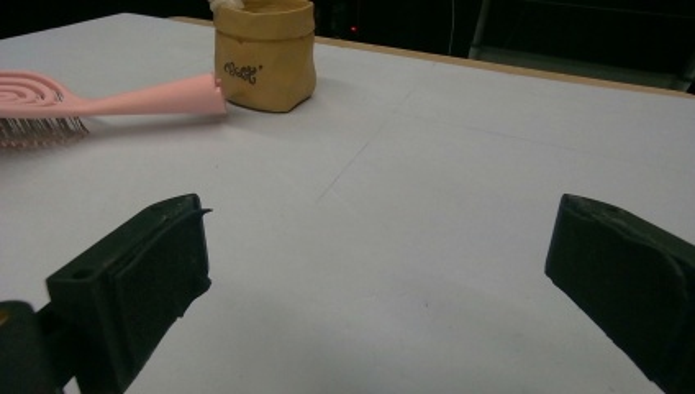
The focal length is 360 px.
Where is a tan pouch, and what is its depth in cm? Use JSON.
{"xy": [264, 35], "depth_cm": 25.5}
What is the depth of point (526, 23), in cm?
142.7
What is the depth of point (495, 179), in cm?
22.6
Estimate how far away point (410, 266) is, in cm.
16.8
